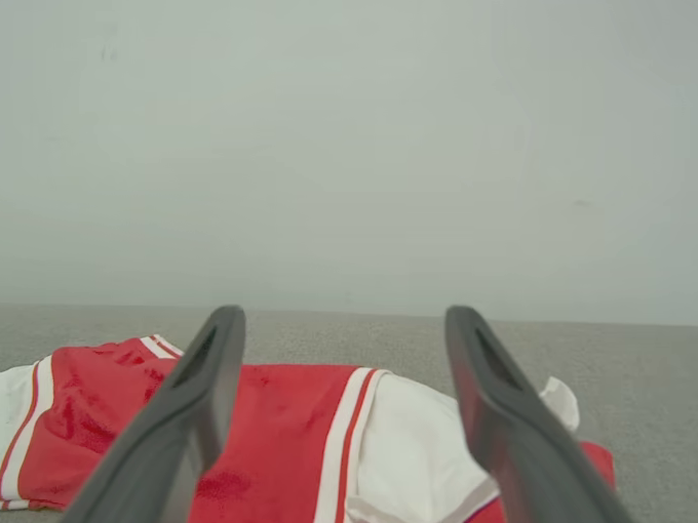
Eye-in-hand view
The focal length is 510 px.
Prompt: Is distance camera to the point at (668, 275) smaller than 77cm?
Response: yep

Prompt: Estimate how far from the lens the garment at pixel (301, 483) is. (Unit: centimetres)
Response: Maybe 22.0cm.

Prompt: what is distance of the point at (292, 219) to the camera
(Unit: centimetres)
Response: I'd estimate 63.5cm.

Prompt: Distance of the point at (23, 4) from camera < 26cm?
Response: nope

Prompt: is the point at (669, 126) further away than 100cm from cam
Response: nope

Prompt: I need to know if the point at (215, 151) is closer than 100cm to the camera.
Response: yep

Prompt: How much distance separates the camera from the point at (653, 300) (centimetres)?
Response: Somewhere near 60.1cm.

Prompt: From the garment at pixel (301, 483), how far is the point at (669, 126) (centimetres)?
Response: Looks like 53.5cm.

